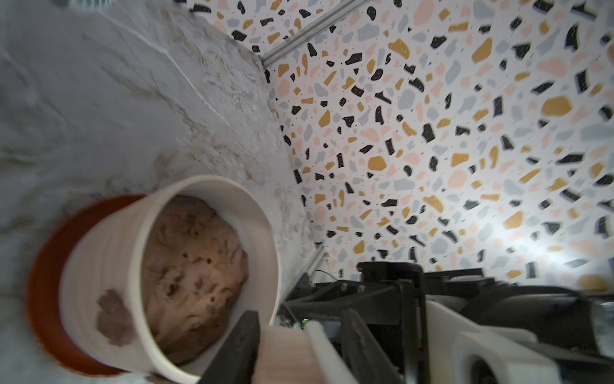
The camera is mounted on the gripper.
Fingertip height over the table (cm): 31
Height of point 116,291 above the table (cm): 15
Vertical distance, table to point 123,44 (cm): 0
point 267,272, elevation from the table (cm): 15
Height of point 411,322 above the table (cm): 35
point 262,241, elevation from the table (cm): 15
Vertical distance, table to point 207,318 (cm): 11
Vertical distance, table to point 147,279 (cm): 12
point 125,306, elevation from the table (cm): 17
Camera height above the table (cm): 36
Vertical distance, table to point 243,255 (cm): 12
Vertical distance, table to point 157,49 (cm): 0
